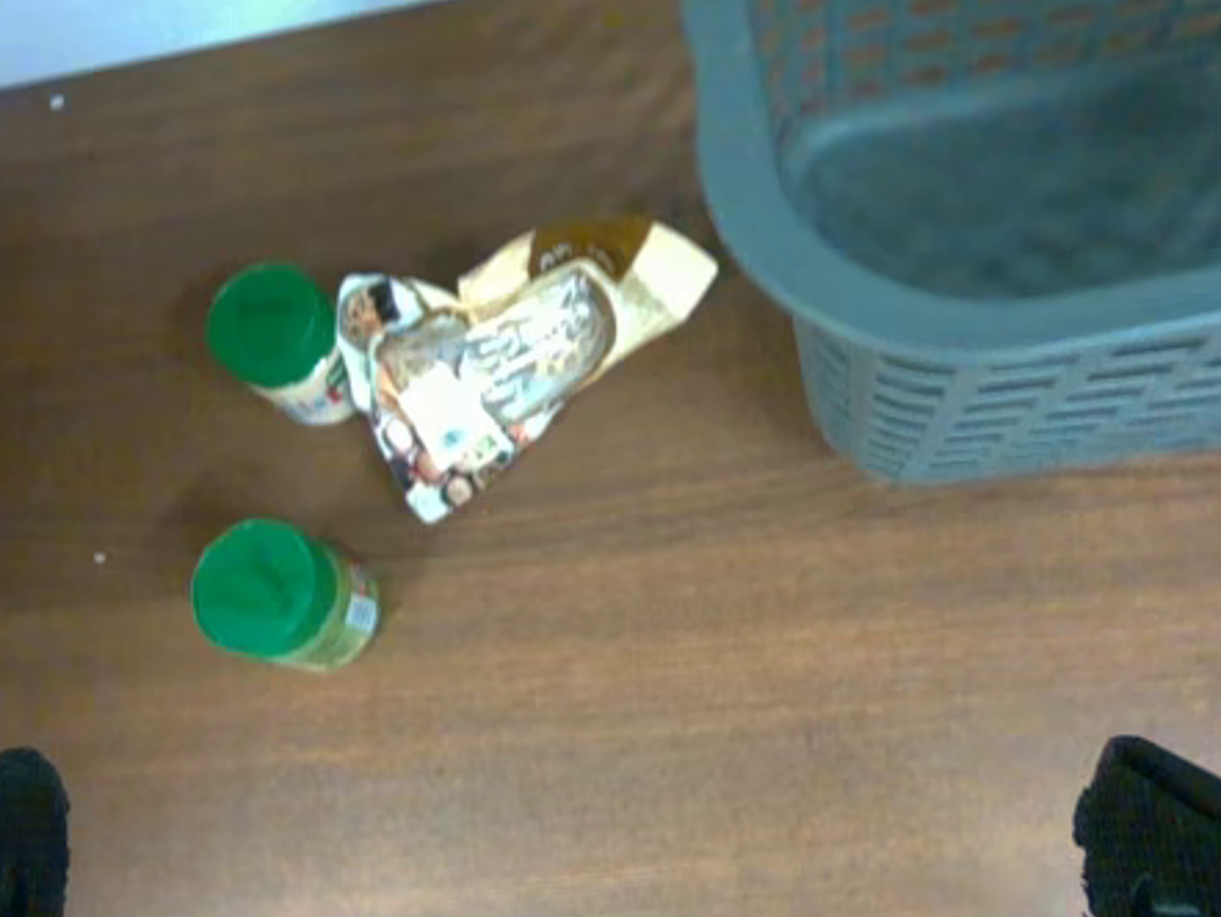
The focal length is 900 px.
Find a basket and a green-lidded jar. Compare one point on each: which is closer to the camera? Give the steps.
Basket: at (1106, 205), depth: about 48.7 cm
Green-lidded jar: at (283, 595), depth: about 43.6 cm
Compare the depths: 43.6 < 48.7
Closer to the camera: green-lidded jar
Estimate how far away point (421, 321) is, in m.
0.512
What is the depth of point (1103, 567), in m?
0.455
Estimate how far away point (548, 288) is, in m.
0.503
